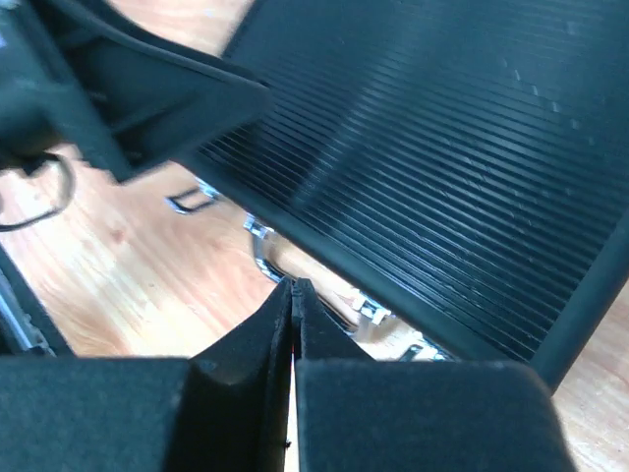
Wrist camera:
farther from camera (the spot at [423, 151] vs the spot at [209, 278]): the spot at [209, 278]
farther from camera (the spot at [157, 276] vs the spot at [104, 71]): the spot at [157, 276]
farther from camera (the spot at [75, 232] vs the spot at [609, 117]): the spot at [75, 232]
the spot at [193, 70] camera range: 7.8in
est. distance the spot at [193, 70] to the spot at [157, 276]: 9.1in
